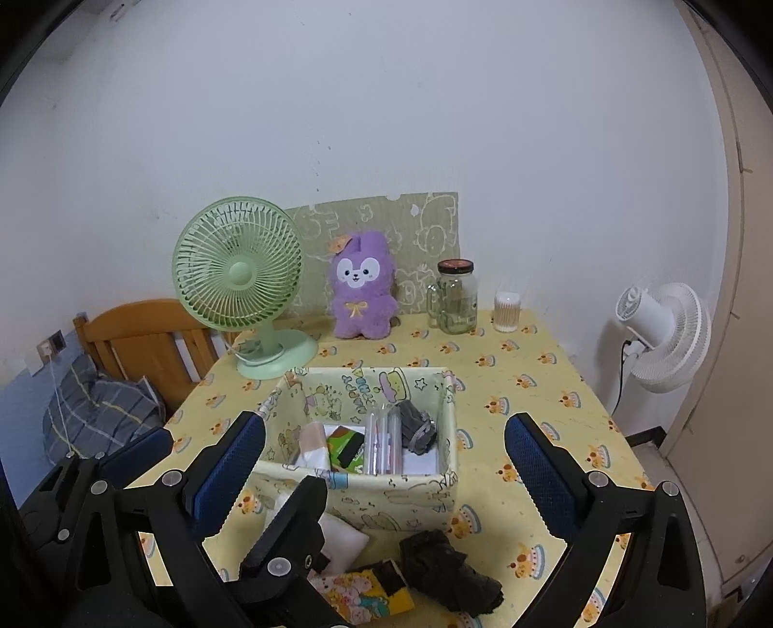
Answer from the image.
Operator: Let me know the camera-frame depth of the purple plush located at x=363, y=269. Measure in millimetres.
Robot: 585 mm.
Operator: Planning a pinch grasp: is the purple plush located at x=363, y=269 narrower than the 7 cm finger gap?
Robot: Nope.
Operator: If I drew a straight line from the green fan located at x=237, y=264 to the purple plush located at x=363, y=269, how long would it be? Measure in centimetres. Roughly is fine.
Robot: 27 cm.
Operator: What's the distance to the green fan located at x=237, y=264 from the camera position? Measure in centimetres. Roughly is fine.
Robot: 38 cm.
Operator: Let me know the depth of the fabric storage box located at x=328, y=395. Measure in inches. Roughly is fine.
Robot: 14 in.
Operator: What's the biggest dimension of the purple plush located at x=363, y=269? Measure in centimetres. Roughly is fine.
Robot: 22 cm.
